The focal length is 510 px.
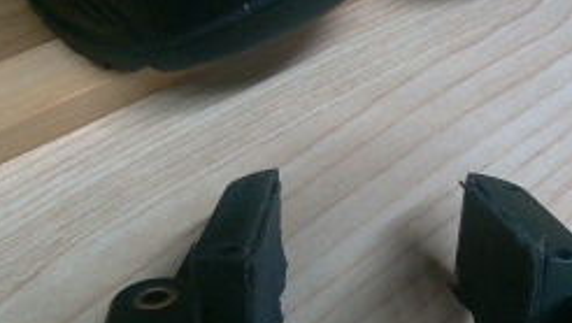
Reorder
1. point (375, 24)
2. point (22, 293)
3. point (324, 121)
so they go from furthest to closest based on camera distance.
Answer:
point (375, 24) → point (324, 121) → point (22, 293)

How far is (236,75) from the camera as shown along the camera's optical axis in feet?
0.46

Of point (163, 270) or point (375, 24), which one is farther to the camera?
point (375, 24)

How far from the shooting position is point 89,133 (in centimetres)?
13.0

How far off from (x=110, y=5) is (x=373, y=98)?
0.07 m

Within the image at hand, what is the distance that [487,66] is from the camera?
0.14 metres

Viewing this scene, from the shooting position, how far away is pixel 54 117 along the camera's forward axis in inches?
4.92

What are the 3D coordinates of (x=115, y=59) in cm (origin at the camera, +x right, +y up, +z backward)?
(-3.8, 2.3, -11.9)

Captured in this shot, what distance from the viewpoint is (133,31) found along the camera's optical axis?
0.11 meters

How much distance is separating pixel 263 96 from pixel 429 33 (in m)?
0.05

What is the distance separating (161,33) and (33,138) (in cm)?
4.4

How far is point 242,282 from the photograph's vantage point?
6.9 centimetres

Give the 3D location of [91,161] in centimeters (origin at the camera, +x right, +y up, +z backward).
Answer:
(-4.6, 0.0, -12.5)

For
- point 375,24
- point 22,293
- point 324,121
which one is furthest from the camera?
point 375,24

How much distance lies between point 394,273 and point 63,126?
0.09m

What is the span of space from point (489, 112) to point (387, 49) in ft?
0.11

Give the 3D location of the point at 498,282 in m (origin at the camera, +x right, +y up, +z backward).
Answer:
(0.033, -0.019, -0.075)

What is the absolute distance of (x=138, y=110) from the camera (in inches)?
5.27

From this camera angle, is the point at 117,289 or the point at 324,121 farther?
the point at 324,121

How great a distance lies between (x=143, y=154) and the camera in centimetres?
12.6

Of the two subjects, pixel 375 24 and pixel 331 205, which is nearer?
pixel 331 205

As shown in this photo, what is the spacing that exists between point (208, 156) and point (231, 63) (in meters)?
0.03

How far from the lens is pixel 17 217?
4.60 inches
